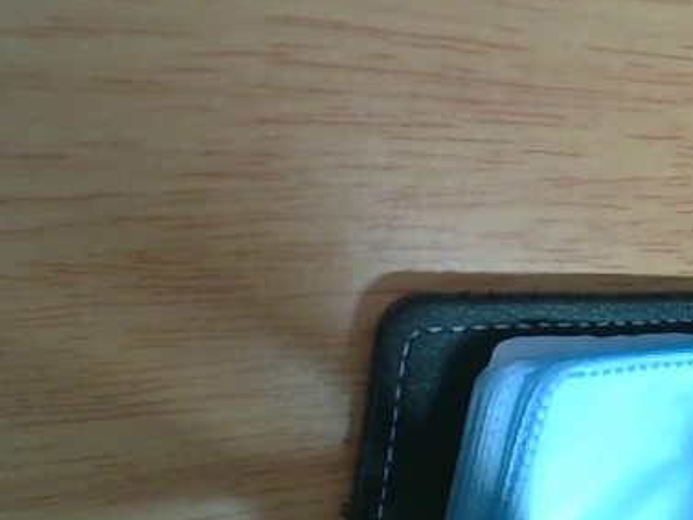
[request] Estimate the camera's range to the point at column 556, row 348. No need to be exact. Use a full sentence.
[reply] The z-distance from the camera to the point at column 556, row 348 is 88 mm.
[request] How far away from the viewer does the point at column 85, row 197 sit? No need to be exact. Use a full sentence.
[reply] The point at column 85, row 197 lies at roughly 69 mm from the camera.
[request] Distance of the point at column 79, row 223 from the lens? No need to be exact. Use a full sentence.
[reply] Along the camera's viewing axis, the point at column 79, row 223 is 70 mm out.
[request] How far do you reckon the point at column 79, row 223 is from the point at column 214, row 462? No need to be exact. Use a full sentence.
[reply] The estimated distance from the point at column 214, row 462 to the point at column 79, row 223 is 31 mm.
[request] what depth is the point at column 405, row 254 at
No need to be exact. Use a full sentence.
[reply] From the viewpoint of this photo, the point at column 405, row 254 is 81 mm away.
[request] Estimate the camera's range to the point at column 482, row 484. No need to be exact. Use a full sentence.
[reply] The camera is separated from the point at column 482, row 484 by 88 mm.
